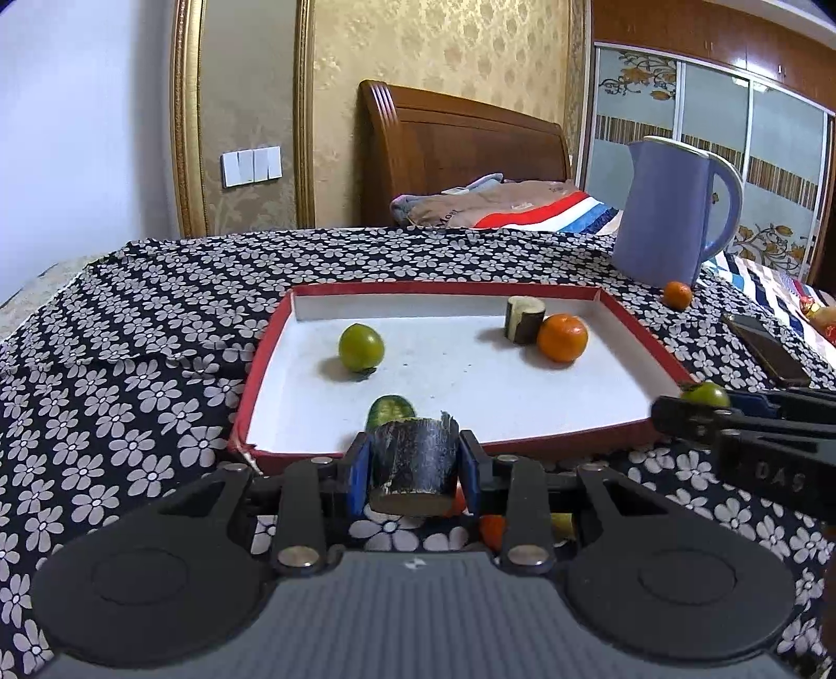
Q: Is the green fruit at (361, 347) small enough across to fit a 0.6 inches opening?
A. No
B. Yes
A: A.
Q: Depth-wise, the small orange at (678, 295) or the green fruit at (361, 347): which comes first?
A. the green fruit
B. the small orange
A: A.
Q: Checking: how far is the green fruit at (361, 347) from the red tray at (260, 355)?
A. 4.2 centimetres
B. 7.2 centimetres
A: B.
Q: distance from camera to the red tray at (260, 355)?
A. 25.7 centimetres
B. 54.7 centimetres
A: A.
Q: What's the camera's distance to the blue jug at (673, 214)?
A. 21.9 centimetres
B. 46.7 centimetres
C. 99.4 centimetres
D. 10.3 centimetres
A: B.
